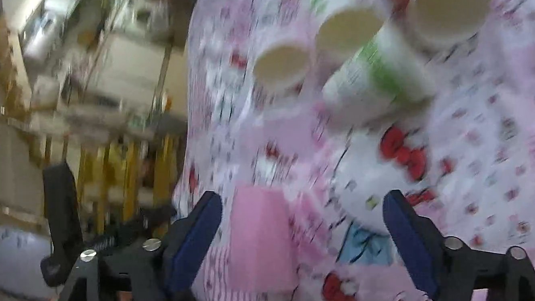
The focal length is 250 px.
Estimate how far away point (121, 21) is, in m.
1.995
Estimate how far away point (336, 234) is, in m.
0.211
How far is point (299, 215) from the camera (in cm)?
23.7
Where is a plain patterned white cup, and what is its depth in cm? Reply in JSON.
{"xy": [387, 75], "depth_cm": 17.2}
